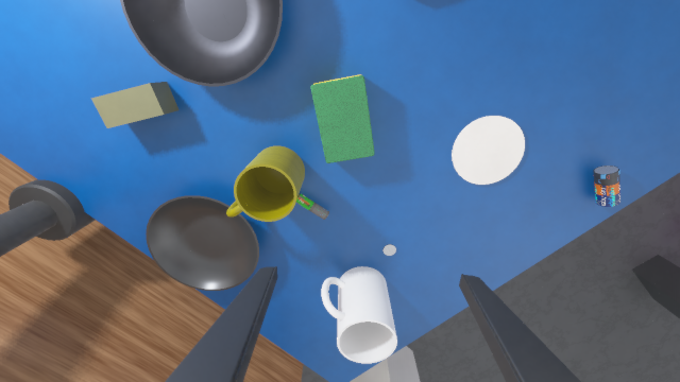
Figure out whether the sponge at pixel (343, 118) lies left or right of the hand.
Left.
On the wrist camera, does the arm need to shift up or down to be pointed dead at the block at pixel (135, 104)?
Up.
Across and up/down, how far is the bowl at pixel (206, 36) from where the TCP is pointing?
Left by 17.4 cm; up by 10.1 cm.
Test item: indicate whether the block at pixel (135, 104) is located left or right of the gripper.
Left.
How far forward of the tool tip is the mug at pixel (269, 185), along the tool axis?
29.3 cm.
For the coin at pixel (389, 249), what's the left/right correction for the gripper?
Right by 5.7 cm.
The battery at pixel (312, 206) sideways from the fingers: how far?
Left by 5.7 cm.
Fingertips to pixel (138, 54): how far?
40.3 cm.
